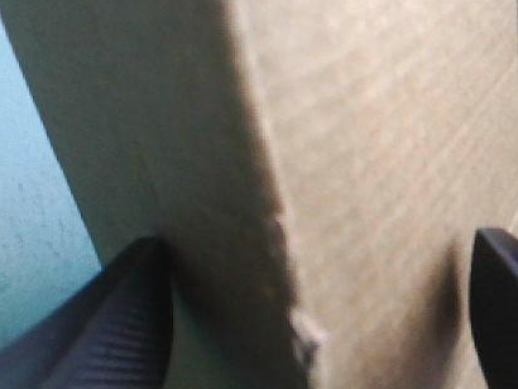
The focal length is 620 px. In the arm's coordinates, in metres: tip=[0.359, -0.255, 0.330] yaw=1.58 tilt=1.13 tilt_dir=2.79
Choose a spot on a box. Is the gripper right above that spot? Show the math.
Box: at (283, 47)
Where the gripper would land: (323, 278)
Error right in the picture ≈ -0.037 m
Error up in the picture ≈ 0.007 m
Picture right, in the arm's axes = (cos(yaw), sin(yaw)) = (cos(1.58), sin(1.58)) = (-0.009, 1.000)
Picture up, in the arm's axes = (-sin(yaw), cos(yaw)) = (-1.000, -0.009)
Move = error right * picture right + error up * picture up = -0.037 * (-0.009, 1.000) + 0.007 * (-1.000, -0.009) = (-0.007, -0.037) m
New position = tip + move = (0.359, -0.255) + (-0.007, -0.037) = (0.352, -0.292) m
Length of the move = sqrt((-0.007)^2 + (-0.037)^2) = 0.038 m
Lined up (within 0.02 m)? 0.038 >= 0.02, so no
